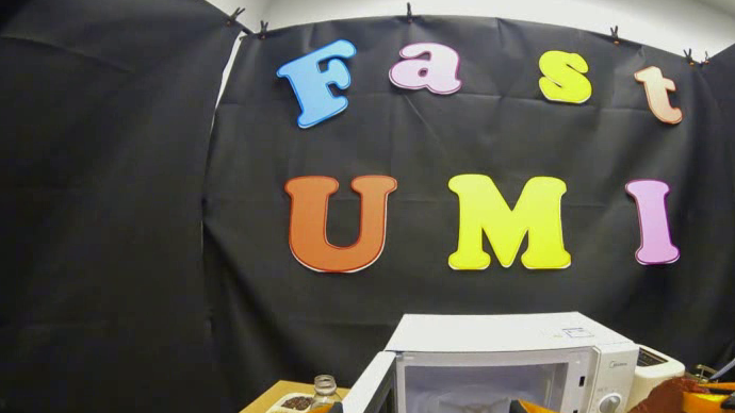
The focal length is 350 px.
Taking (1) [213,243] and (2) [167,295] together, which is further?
(1) [213,243]

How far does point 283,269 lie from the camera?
0.899 m

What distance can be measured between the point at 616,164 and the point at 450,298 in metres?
0.678

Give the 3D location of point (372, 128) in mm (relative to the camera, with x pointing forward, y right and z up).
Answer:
(984, 7, 262)

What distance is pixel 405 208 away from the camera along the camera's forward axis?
3.012 ft

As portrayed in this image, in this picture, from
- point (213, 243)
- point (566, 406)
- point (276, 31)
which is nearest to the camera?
point (566, 406)

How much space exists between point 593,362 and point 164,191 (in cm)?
103.9

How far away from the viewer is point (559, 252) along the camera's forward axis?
0.814 metres

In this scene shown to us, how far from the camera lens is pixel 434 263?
0.873m

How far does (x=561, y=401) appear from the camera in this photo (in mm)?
375

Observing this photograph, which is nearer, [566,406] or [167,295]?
[566,406]

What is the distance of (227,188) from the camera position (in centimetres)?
95.7

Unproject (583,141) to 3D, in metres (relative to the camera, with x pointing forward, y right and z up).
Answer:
(0.867, 0.632, 0.253)

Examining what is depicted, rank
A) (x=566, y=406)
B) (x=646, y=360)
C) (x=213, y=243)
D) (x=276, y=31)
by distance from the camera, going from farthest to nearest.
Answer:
1. (x=276, y=31)
2. (x=213, y=243)
3. (x=646, y=360)
4. (x=566, y=406)

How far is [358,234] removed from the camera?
91.0 centimetres

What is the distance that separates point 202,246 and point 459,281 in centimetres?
74.1

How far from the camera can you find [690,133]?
2.452 ft

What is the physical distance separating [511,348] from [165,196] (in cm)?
90.3

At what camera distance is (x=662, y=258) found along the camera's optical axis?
703 mm

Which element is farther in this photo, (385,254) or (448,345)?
(385,254)

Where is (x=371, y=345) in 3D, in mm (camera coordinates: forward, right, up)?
(826, -1, -410)

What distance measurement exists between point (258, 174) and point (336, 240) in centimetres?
32.6

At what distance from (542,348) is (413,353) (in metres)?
0.194
